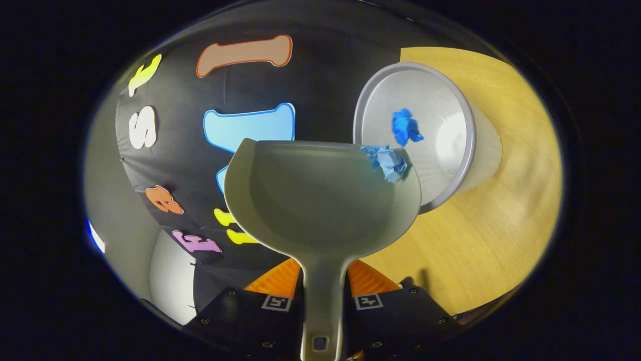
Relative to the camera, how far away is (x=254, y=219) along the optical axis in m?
0.140

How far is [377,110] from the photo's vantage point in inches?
9.75

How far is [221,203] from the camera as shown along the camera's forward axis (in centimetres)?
56.4

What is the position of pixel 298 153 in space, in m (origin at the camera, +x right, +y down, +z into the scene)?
(-0.027, -0.041, 0.184)

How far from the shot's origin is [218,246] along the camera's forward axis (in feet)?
2.337

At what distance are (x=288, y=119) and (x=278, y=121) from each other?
0.105 ft

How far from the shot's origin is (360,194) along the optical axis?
0.169 m

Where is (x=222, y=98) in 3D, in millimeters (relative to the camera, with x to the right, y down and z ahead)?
(-354, -346, 408)

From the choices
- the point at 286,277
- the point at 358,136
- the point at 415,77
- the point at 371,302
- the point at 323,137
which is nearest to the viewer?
the point at 371,302

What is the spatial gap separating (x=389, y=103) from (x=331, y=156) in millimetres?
165

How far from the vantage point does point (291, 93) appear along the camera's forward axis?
17.02 inches

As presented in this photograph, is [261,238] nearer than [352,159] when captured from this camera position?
Yes

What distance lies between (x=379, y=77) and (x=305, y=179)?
221 mm

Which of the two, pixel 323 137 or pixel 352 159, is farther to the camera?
pixel 323 137

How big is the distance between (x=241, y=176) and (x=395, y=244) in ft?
1.931

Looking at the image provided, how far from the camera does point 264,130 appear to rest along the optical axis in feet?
1.550

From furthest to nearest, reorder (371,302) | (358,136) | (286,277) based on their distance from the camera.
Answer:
(358,136) > (286,277) > (371,302)

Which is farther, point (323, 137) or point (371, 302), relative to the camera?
point (323, 137)

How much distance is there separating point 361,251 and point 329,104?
0.491 m

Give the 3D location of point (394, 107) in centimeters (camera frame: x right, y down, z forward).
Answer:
(12.3, -14.8, 22.2)

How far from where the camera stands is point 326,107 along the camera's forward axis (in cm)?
46.0

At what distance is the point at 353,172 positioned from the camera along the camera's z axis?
0.177 m

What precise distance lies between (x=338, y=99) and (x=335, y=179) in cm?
41.6
